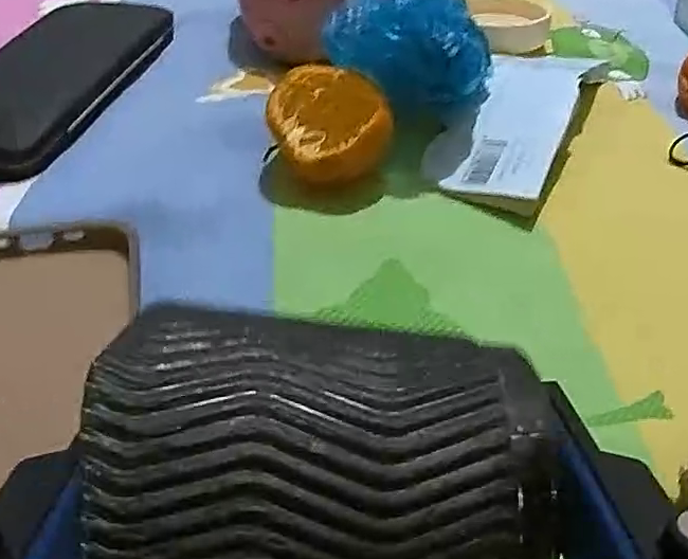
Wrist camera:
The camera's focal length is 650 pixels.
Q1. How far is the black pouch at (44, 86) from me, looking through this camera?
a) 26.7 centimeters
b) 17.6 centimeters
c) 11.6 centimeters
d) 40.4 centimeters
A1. a

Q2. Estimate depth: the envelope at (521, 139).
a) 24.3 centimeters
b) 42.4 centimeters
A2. a

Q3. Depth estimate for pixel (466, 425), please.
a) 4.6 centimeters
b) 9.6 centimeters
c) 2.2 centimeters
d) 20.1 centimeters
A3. b

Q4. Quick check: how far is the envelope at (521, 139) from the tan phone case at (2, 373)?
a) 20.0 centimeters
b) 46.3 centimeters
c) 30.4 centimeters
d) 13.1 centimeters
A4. a

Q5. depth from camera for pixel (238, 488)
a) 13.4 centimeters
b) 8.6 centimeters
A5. b

